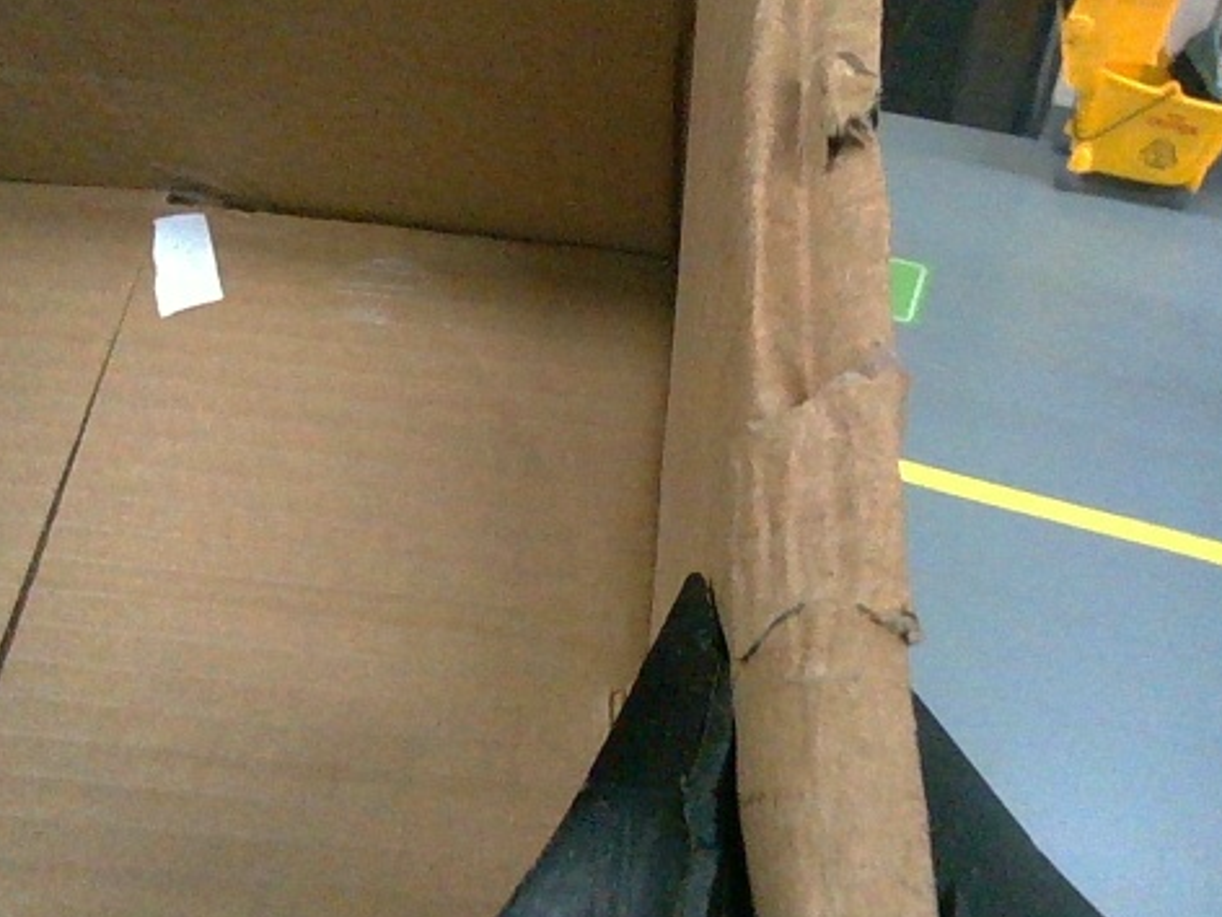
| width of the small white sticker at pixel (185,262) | 0.02 m |
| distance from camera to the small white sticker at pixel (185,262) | 0.29 m |
